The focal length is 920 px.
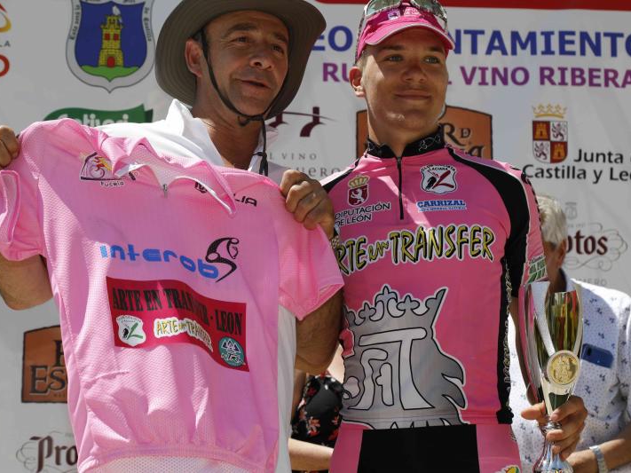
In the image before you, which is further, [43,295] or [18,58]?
[18,58]

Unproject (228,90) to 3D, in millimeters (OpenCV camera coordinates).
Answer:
(-209, -350, 2222)

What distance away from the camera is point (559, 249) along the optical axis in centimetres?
323

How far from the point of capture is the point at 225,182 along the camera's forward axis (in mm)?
1915

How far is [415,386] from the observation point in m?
2.04

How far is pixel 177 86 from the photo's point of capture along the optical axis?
8.04ft

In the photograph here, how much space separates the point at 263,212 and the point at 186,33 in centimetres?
65

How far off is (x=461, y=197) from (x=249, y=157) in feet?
1.73

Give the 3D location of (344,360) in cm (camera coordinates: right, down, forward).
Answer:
(7, 29, 219)

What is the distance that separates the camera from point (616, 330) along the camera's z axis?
3.14 metres

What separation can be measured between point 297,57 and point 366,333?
807 mm

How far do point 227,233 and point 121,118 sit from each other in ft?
6.24

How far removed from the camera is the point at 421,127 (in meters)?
2.24

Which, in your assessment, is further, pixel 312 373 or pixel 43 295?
pixel 312 373

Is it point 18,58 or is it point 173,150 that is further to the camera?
point 18,58

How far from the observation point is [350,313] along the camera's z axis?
217 centimetres

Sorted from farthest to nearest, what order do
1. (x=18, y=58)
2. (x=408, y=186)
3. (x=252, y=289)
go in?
(x=18, y=58)
(x=408, y=186)
(x=252, y=289)

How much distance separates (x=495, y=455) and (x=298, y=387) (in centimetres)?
108

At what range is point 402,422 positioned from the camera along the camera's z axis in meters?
2.04

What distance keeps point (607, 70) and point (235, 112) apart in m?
2.06

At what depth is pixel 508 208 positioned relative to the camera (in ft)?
7.11

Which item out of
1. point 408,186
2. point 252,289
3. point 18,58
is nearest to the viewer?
point 252,289

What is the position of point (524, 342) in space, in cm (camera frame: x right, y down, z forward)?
(49, 24, 214)
